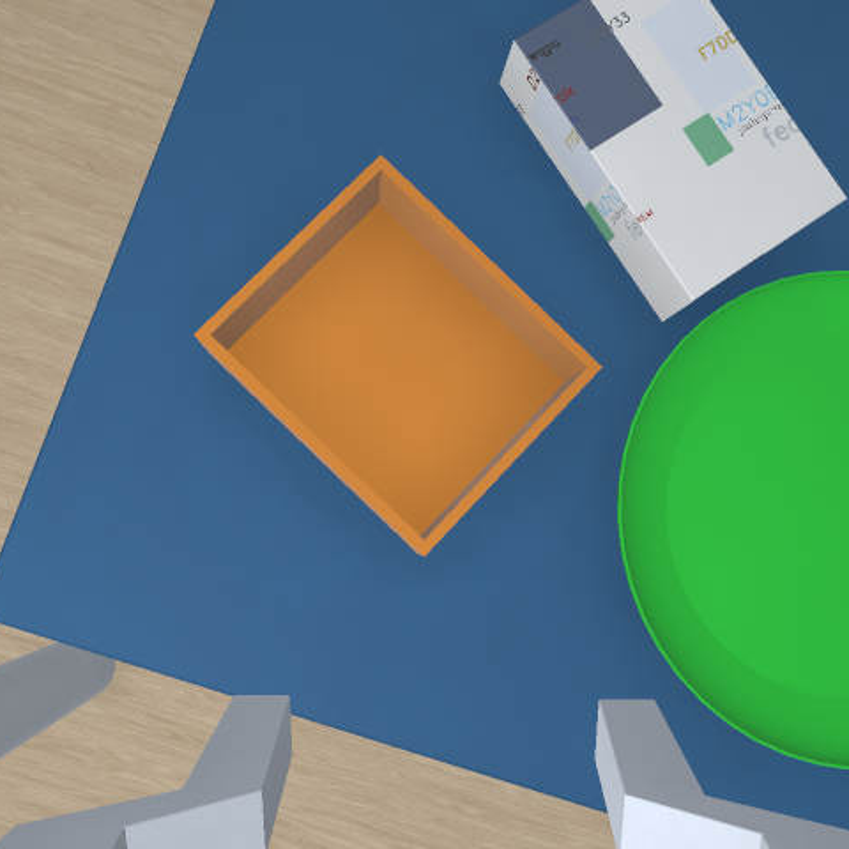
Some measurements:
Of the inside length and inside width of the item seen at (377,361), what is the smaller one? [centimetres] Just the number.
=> 11.5
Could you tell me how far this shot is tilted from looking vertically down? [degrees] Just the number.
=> 8
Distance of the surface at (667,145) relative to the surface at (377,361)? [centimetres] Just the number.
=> 18.6
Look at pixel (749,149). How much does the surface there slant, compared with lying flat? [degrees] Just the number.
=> 0
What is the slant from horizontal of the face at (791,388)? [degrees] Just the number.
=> 0
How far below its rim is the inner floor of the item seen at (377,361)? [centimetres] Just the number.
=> 4.6
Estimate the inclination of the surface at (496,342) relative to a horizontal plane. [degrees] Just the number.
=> 0
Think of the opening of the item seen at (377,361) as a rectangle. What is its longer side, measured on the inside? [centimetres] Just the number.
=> 13.9
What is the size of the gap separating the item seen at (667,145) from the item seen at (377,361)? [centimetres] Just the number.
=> 6.0
